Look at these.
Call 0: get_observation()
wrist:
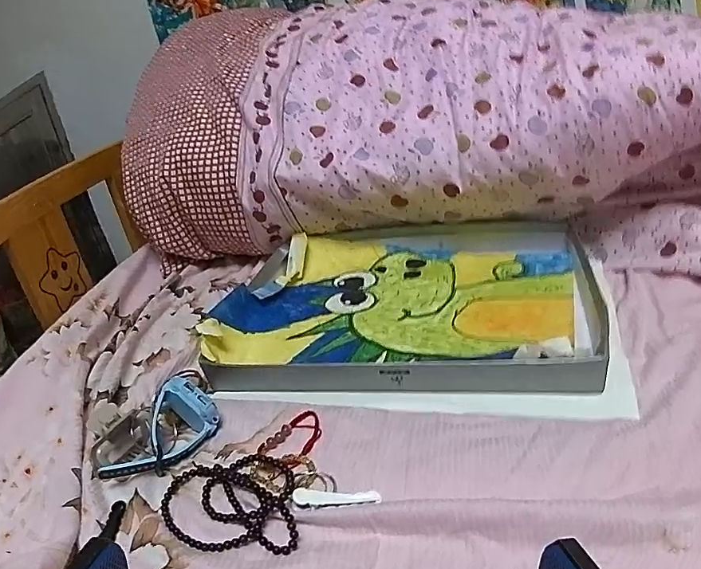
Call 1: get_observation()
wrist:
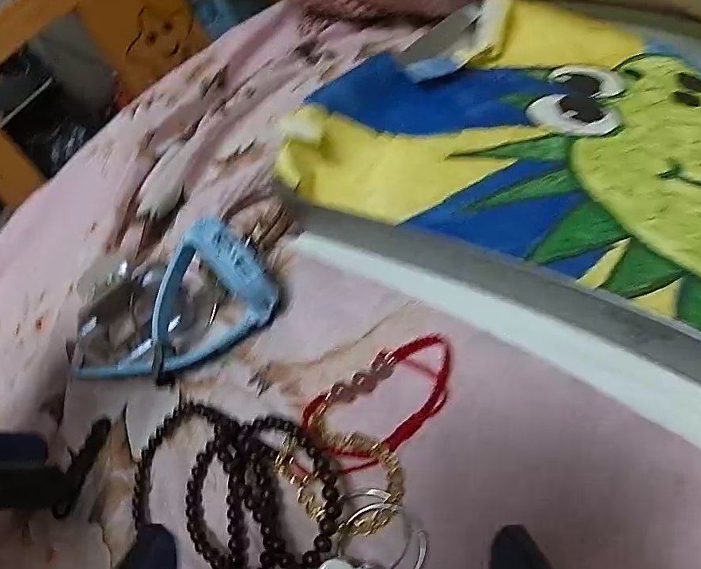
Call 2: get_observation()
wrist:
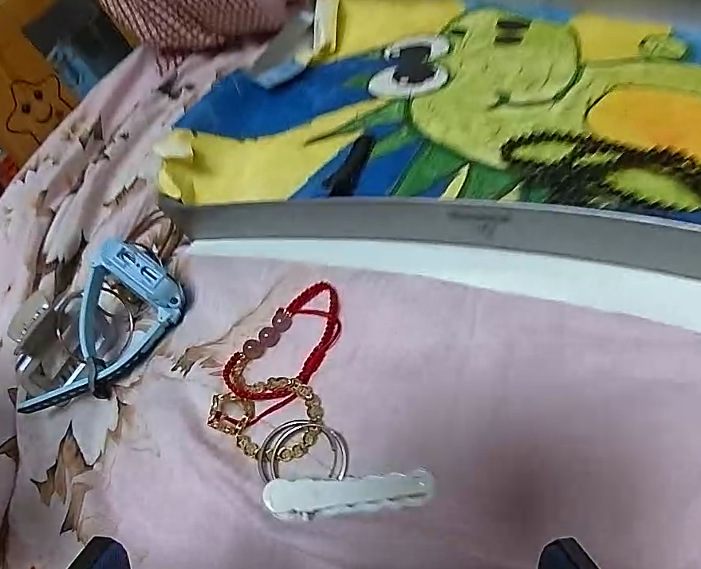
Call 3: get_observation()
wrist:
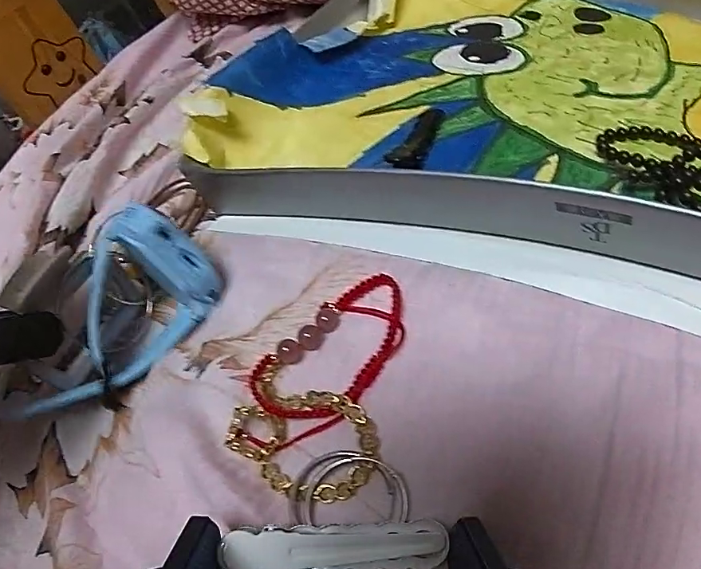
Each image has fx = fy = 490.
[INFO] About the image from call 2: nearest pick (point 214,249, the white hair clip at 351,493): The white hair clip at 351,493
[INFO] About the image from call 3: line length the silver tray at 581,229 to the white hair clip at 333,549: 118 millimeters
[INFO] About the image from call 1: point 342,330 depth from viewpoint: 201 millimeters
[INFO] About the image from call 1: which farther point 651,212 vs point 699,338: Point 651,212
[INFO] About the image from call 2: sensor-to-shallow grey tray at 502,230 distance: 180 millimeters
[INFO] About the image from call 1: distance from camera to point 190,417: 197 millimeters
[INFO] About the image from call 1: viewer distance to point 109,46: 443 millimeters
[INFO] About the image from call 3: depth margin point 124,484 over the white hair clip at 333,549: 46 millimeters
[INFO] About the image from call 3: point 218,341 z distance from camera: 179 millimeters
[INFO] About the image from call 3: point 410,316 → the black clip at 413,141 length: 96 millimeters
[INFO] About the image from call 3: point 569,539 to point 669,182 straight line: 133 millimeters
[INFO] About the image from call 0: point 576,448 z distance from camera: 285 millimeters
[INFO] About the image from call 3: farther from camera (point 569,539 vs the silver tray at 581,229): The silver tray at 581,229
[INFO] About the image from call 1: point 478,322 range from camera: 182 millimeters
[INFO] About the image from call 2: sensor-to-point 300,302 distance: 213 millimeters
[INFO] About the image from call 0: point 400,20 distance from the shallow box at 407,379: 469 millimeters
